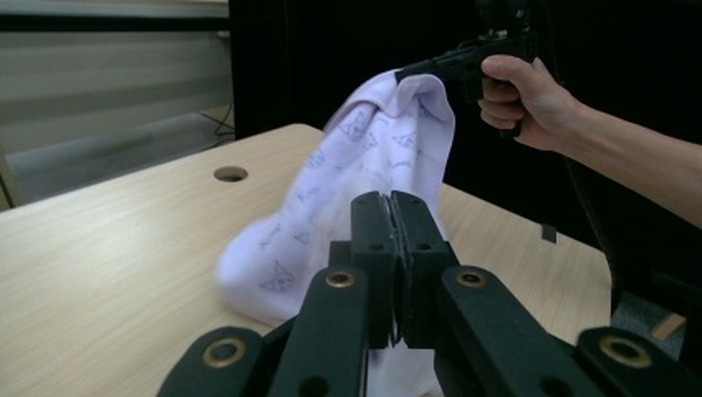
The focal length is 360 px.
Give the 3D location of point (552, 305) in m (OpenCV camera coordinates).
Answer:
(0.232, 0.123, 0.408)

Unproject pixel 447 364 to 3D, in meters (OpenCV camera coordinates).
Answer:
(0.019, 0.033, 0.070)

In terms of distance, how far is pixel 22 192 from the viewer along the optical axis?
1375 millimetres

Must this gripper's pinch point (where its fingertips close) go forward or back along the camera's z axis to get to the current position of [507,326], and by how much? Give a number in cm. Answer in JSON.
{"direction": "back", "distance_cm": 5.5}

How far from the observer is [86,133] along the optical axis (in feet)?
4.50

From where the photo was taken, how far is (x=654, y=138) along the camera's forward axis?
340 millimetres

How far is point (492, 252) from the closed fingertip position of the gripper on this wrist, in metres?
0.41

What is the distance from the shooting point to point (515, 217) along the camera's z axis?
1.848 ft

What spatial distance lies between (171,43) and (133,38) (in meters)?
0.17

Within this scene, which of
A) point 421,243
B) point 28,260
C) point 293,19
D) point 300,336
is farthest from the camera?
point 293,19

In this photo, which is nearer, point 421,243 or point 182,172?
point 421,243

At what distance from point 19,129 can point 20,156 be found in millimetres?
456

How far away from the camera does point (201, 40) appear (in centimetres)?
164.1

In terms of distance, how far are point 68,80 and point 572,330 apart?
160.8 centimetres

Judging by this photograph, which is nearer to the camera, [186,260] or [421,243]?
[421,243]

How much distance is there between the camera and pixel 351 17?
1.24m

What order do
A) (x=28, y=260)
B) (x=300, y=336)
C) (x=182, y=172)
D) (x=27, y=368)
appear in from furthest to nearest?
(x=182, y=172) > (x=28, y=260) > (x=27, y=368) > (x=300, y=336)

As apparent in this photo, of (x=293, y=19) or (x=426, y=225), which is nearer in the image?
(x=426, y=225)

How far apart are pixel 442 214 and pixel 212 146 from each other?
173.4 cm

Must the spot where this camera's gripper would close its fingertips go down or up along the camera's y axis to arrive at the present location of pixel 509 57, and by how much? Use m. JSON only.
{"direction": "up", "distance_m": 0.140}

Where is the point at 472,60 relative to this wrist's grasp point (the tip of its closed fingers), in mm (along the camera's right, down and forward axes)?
(108, -140, 232)

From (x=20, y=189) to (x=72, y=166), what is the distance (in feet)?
0.74

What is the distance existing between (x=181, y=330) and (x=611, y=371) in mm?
330

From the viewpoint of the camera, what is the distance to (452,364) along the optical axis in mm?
68

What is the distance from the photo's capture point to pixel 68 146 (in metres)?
1.71

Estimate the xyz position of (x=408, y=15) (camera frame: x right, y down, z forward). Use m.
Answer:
(0.184, -0.571, 1.117)

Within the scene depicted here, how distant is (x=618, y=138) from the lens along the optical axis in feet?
1.14
